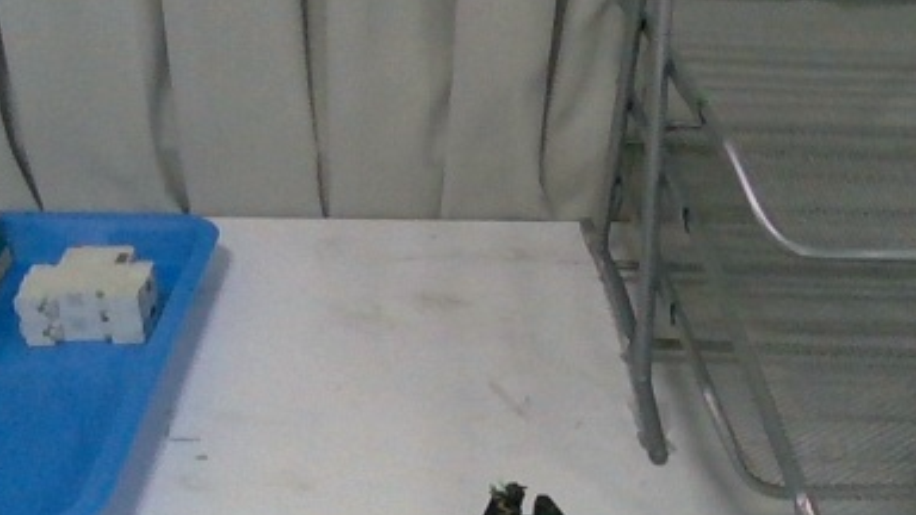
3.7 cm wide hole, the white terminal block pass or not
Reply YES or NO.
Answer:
NO
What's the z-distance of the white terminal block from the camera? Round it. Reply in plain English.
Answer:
59 cm or so.
